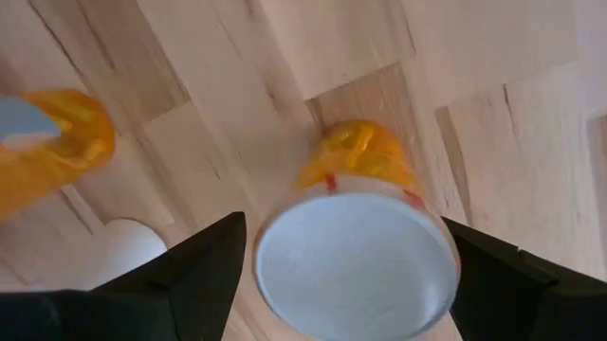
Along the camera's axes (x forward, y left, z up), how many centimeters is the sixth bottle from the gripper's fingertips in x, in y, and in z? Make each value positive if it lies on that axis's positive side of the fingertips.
(-4.4, 0.0, 0.1)
